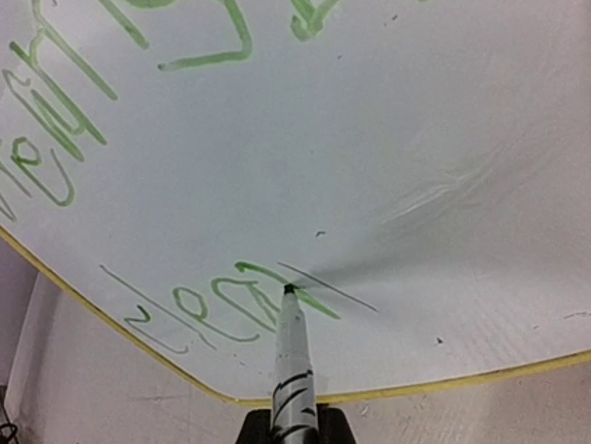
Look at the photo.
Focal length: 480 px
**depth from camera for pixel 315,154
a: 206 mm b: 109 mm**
b: 109 mm

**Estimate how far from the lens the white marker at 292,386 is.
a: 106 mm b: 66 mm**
a: 106 mm

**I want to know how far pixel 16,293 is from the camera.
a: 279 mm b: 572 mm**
b: 572 mm

